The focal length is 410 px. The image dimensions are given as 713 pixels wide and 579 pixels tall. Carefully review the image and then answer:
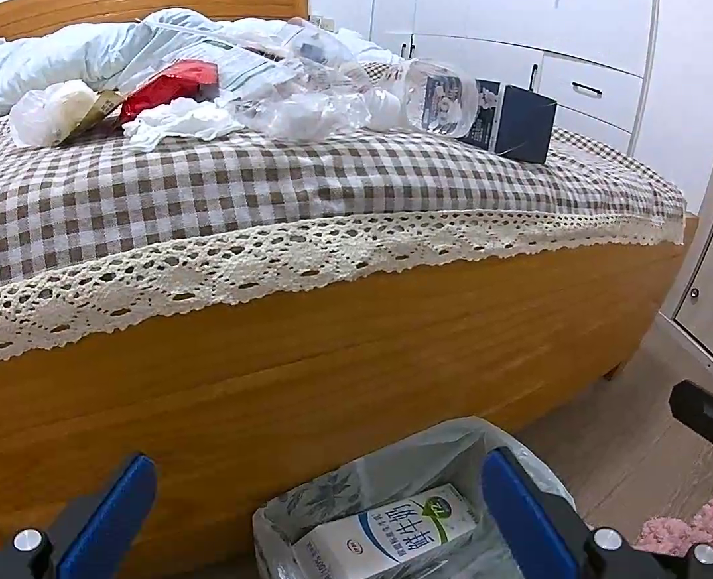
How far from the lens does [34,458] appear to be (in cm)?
16.7

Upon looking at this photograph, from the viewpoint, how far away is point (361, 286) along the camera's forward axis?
0.228m

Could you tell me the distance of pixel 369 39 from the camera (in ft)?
7.037

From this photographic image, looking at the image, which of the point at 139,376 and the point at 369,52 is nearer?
the point at 139,376

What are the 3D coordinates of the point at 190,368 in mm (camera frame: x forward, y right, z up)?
(198, -87, -40)

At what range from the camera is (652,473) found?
571mm

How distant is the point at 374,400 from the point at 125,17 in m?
2.106

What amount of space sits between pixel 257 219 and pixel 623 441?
795 millimetres

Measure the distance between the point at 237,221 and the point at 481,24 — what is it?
1785mm

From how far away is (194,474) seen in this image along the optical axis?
9.60 inches

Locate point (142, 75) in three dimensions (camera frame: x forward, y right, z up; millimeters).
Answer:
(319, -199, 218)

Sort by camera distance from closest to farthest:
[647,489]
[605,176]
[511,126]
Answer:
[511,126]
[605,176]
[647,489]

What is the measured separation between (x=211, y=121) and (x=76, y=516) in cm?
21.6

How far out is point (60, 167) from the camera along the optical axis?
0.557ft

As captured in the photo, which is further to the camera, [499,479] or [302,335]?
[302,335]

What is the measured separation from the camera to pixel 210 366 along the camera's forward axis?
20.4 centimetres

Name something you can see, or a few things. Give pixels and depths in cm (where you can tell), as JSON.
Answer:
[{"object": "clear bottle", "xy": [444, 95]}, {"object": "dark blue box", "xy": [523, 122], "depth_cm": 28.7}]

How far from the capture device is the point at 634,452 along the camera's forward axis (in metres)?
0.614
